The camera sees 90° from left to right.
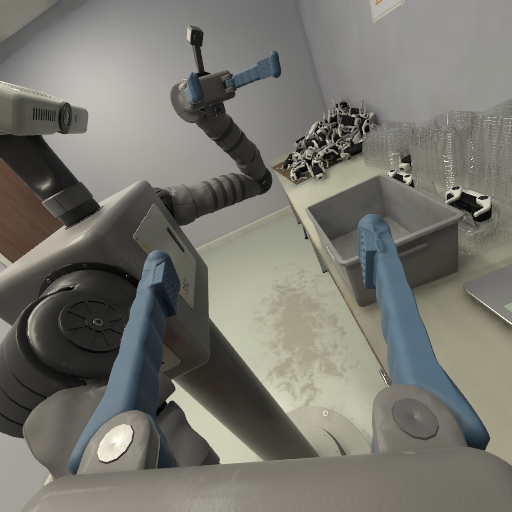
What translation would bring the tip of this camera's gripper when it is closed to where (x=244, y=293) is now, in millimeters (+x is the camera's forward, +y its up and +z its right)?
(2124, -340, -109)

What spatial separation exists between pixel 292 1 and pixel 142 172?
2.12 meters

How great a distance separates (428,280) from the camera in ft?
2.24

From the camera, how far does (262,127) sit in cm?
268.6

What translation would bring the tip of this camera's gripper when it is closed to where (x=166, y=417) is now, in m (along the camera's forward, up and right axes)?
(0.059, -0.151, -0.087)

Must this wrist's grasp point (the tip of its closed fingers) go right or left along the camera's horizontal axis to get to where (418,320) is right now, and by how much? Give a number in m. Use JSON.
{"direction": "right", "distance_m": 0.051}

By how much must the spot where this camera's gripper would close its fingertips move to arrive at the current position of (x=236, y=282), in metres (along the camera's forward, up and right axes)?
(2.322, -0.262, -0.196)

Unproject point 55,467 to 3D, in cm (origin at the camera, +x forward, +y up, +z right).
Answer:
(19.8, -16.4, -15.5)

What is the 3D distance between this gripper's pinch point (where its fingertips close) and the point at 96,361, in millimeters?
179

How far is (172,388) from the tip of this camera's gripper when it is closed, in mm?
187

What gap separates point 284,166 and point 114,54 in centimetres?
187.8

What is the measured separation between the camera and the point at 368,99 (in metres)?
1.74

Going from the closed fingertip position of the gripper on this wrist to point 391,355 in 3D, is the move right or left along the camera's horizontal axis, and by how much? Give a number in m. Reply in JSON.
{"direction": "right", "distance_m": 0.041}

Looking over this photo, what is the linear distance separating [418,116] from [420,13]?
42.1 cm

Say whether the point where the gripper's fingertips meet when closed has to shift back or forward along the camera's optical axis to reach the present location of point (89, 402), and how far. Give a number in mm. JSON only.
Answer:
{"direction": "forward", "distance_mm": 30}

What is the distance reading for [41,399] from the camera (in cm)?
20.6

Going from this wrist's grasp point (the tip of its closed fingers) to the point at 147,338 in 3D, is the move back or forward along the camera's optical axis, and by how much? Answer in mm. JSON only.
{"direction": "back", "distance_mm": 66}

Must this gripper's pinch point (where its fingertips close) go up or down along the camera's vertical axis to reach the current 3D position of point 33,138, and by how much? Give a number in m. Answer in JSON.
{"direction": "up", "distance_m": 0.163}

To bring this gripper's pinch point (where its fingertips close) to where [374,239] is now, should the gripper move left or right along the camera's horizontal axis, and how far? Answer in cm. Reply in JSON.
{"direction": "right", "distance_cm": 5.9}

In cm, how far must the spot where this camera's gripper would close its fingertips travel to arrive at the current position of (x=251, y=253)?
264.7
